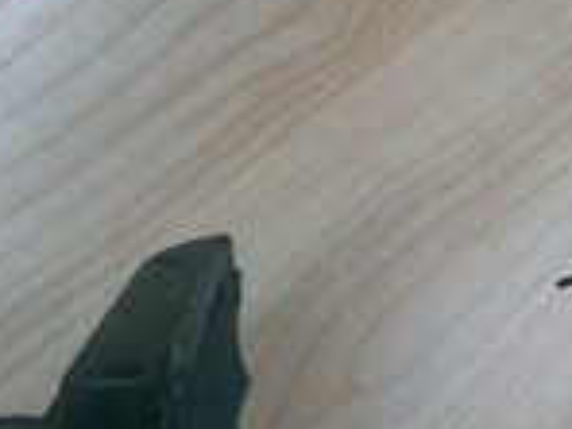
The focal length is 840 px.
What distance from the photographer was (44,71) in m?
0.17

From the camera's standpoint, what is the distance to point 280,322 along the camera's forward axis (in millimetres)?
163

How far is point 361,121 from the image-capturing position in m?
0.17

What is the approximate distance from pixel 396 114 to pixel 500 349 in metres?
0.05

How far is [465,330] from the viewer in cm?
16.6

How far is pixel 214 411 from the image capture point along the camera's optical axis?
0.09 m

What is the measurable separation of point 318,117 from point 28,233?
0.06 metres

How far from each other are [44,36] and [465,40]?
0.09 m

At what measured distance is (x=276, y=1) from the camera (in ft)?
0.58

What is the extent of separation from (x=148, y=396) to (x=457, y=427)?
0.10 meters

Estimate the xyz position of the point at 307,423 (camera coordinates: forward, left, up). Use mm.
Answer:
(159, -4, -40)

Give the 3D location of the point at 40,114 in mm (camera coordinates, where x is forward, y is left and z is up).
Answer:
(167, 46, 18)

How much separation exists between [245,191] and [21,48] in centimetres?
5.0

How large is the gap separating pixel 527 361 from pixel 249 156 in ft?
0.23

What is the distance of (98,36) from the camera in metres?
0.17

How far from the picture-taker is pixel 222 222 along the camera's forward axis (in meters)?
0.17

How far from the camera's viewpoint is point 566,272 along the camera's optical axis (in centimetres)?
17.1

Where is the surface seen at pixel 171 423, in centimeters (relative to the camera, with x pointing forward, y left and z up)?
(7.8, 1.1, -2.0)
